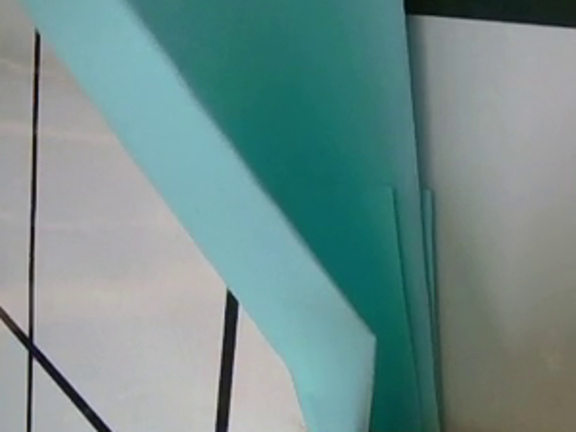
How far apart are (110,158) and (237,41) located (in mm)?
81

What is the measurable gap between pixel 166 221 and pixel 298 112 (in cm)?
6.3

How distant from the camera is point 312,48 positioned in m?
0.090

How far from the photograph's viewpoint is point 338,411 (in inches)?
3.85

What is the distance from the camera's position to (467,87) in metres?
0.084

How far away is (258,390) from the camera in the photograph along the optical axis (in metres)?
0.124

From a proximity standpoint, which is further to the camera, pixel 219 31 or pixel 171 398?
pixel 171 398

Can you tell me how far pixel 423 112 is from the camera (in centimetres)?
9.0

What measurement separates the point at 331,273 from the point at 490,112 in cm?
2.6

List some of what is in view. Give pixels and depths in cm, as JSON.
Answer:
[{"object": "folded turquoise paper", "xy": [194, 4], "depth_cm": 9.2}]

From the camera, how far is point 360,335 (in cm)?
8.8

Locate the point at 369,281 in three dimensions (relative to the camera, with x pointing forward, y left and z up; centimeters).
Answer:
(8.8, -1.0, -0.8)

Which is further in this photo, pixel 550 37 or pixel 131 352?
pixel 131 352

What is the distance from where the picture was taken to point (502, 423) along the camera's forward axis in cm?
8.4

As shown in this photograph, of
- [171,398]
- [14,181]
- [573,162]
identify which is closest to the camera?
[573,162]

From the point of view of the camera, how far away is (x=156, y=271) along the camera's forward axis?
0.496ft

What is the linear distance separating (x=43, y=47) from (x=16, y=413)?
0.365ft

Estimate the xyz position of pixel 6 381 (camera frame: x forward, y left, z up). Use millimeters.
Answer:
(241, 86, -51)
